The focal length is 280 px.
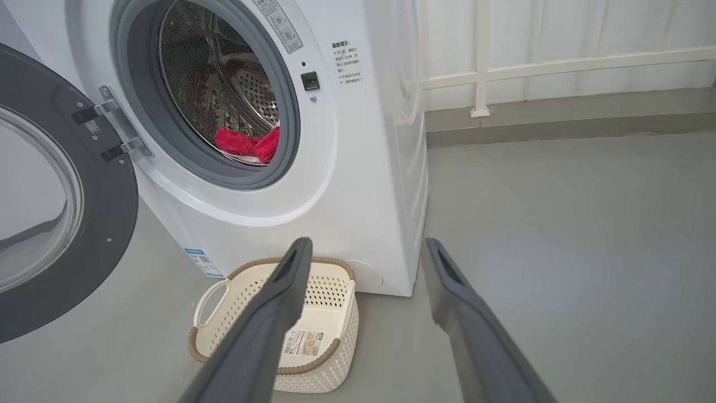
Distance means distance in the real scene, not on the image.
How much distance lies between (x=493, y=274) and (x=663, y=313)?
28.4cm

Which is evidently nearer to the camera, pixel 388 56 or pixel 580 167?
pixel 388 56

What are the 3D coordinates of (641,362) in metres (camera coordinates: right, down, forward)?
(0.452, 0.253, 0.414)

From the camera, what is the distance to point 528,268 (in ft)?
1.977

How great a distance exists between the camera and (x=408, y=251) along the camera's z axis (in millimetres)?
538

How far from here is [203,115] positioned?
0.649 metres

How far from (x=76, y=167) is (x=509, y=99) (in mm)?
1424

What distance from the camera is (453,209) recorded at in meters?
0.823

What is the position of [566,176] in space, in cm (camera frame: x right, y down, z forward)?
(64.3, -8.2, 83.0)

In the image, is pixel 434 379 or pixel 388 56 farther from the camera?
pixel 434 379

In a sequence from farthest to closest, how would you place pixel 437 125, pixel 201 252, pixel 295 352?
pixel 437 125 > pixel 201 252 > pixel 295 352

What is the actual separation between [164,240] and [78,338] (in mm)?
394

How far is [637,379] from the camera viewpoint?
39.8cm

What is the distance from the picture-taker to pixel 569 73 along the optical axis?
1.076 m

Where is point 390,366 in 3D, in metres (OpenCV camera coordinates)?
(0.061, 0.299, 0.502)

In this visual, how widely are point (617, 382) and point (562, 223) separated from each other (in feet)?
1.245

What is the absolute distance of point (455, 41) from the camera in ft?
3.501

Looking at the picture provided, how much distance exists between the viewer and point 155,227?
3.746 feet

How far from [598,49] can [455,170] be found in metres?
0.686

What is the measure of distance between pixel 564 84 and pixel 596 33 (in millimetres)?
206

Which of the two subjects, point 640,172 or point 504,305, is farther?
point 640,172

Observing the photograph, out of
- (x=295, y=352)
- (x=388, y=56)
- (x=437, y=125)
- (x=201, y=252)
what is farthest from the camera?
(x=437, y=125)

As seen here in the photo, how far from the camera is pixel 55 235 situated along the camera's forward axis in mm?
443
